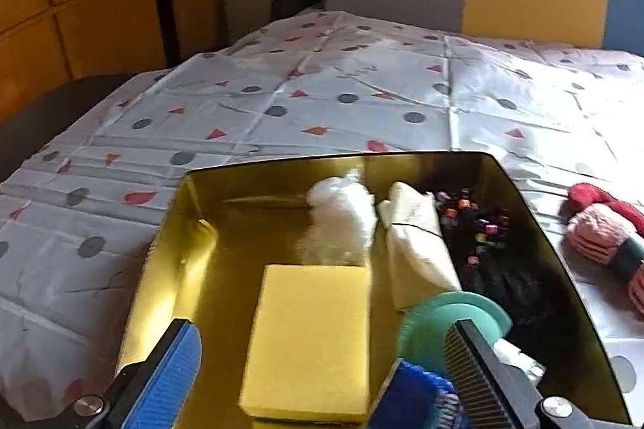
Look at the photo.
Does a rightward nudge carry the red skein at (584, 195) away from the centre or toward the centre of the image?
Answer: away from the centre
If the yellow sponge were exchanged with the red skein, would the yellow sponge have to travel rightward in the camera's view?
Answer: yes
If the robot collected items in top-down order as shown in the photo, which of the red skein or the yellow sponge would be collected earlier?
Answer: the red skein
